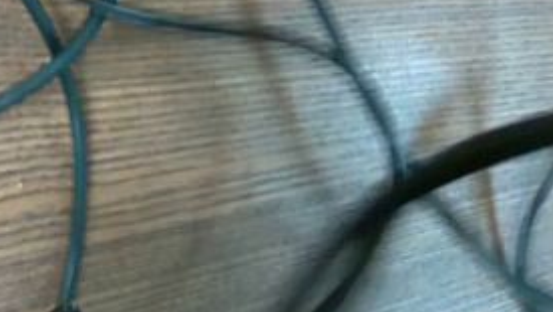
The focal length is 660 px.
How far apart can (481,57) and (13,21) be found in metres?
0.164

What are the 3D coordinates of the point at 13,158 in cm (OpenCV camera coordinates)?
(-6.7, 0.0, 16.6)

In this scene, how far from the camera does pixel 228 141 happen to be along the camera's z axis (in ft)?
0.640

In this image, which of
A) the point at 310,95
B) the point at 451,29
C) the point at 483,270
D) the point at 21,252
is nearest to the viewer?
the point at 21,252

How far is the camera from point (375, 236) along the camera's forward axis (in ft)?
0.741

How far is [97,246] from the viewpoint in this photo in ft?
0.589

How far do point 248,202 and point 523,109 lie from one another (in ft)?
0.406

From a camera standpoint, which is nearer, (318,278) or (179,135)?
(179,135)

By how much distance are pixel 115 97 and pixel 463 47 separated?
129mm

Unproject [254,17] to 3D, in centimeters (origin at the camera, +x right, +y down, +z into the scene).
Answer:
(-0.7, -4.2, 19.5)

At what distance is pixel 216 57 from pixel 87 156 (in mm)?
46

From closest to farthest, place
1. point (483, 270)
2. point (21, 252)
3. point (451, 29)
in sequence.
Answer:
point (21, 252) → point (451, 29) → point (483, 270)

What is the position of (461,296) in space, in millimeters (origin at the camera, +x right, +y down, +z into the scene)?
(70, 53, 249)

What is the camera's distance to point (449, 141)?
238 mm

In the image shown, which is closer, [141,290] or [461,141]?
[141,290]

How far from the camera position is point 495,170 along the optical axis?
0.825 feet

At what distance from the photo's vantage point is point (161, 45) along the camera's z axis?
0.596ft

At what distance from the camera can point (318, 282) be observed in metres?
0.217

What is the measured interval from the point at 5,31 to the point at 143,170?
0.169ft

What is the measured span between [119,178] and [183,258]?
3.1cm

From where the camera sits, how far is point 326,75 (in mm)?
209

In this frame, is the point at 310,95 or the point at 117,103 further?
the point at 310,95

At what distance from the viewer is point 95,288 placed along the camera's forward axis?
0.181 meters
